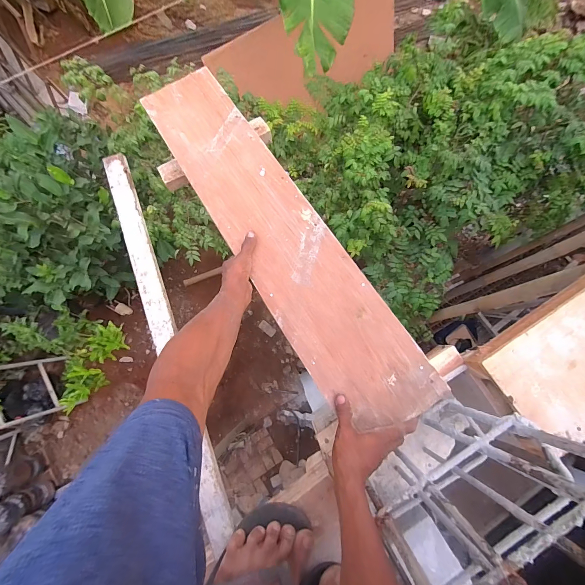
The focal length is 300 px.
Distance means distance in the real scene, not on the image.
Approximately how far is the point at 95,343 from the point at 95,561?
2106 mm

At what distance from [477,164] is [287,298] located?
1.419 m

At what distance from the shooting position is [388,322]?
1.643 feet

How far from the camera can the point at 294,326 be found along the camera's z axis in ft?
1.684

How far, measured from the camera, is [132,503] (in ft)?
0.567

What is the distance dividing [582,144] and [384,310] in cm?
171.4

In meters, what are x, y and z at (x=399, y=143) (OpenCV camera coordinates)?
(0.622, -0.867, 1.722)

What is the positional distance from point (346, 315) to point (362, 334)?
0.041m

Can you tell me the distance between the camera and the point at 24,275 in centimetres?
193.8

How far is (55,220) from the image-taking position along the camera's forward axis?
1.668m

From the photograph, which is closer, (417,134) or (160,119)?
(160,119)

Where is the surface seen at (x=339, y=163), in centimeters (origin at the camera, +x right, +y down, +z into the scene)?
(26.5, -72.7, 167.1)

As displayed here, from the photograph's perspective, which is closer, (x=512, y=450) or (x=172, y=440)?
(x=172, y=440)

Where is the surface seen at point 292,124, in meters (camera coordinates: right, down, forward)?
(0.001, -1.025, 1.805)

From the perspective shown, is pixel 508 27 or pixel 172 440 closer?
pixel 172 440

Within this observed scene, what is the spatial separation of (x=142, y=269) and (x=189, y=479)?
381 mm

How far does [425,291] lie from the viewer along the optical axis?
5.594ft

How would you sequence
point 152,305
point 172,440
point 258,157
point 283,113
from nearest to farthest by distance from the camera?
point 172,440
point 152,305
point 258,157
point 283,113

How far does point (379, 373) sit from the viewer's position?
0.482 metres

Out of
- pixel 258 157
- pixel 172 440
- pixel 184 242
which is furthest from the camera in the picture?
pixel 184 242

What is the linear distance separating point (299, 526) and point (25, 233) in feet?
6.848

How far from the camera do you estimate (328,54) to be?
1477 mm

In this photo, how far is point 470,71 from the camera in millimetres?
1523
